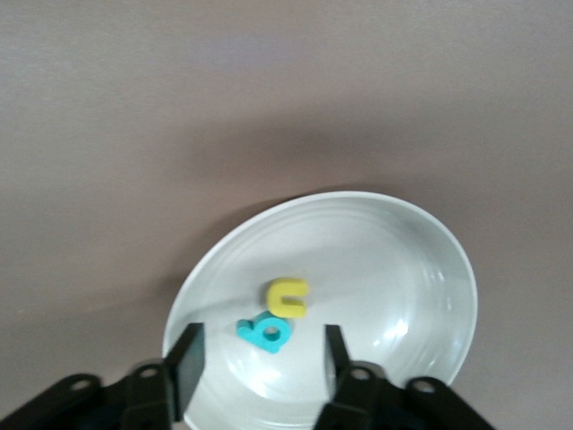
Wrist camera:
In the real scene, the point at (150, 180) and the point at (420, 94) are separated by 0.162 m, point to point.
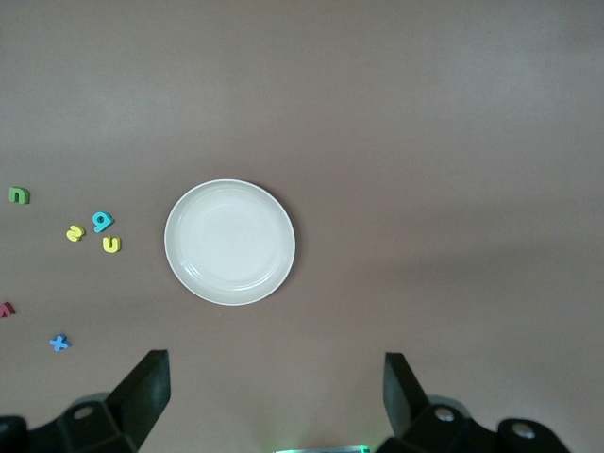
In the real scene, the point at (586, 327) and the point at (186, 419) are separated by 0.712 m, point to point.
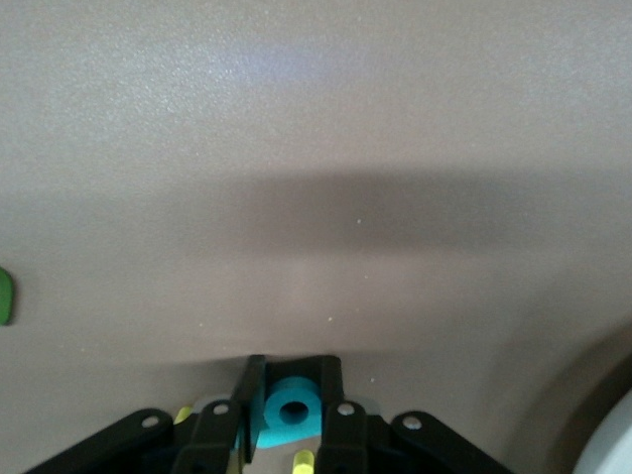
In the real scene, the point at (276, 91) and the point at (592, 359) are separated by 0.164 m, point to point.
